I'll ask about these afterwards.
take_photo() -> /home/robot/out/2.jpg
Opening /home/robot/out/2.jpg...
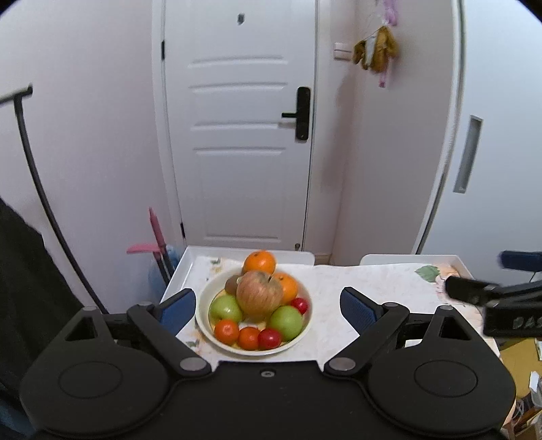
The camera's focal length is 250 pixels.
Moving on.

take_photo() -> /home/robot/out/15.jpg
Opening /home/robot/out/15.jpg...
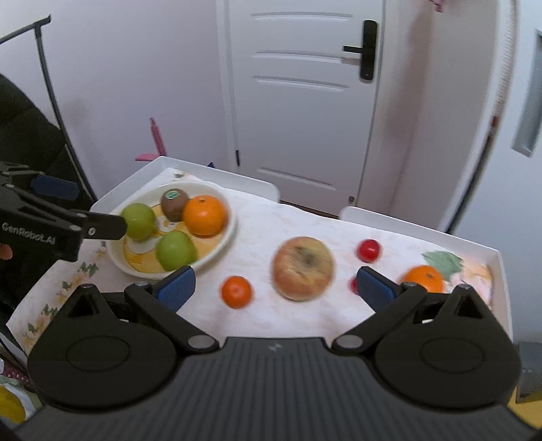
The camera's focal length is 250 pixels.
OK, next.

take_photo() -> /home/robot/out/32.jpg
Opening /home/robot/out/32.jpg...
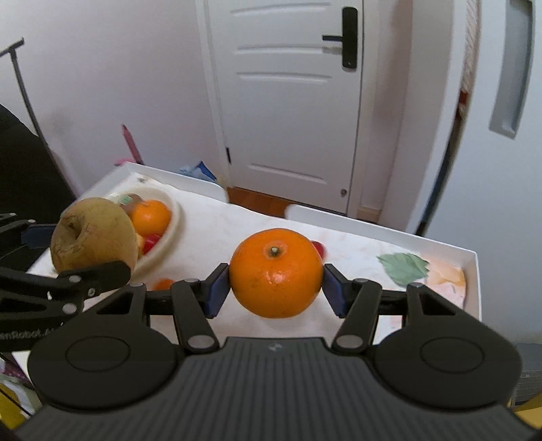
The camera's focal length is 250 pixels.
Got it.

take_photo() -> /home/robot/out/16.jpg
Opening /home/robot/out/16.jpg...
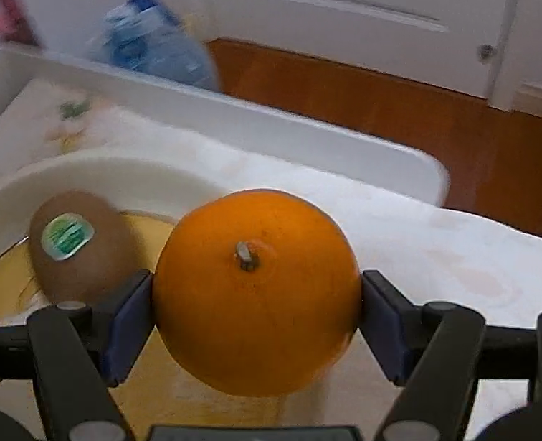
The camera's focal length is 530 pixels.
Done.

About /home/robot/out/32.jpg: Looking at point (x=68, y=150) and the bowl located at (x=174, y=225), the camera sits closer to the bowl located at (x=174, y=225).
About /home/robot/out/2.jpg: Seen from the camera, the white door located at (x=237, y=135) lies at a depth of 121.6cm.
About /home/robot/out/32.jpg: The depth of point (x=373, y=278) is 28.5cm.
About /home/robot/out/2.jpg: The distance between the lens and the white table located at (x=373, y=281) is 49.5cm.
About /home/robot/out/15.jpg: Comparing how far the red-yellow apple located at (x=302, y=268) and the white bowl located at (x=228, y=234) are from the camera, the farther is the white bowl.
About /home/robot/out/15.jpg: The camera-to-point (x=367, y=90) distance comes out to 98.0cm.
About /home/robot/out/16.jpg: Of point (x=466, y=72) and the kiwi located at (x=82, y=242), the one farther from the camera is point (x=466, y=72).
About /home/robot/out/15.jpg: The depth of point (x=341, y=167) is 128.7cm.
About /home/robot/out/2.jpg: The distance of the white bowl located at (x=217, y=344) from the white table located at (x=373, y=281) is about 34.0cm.
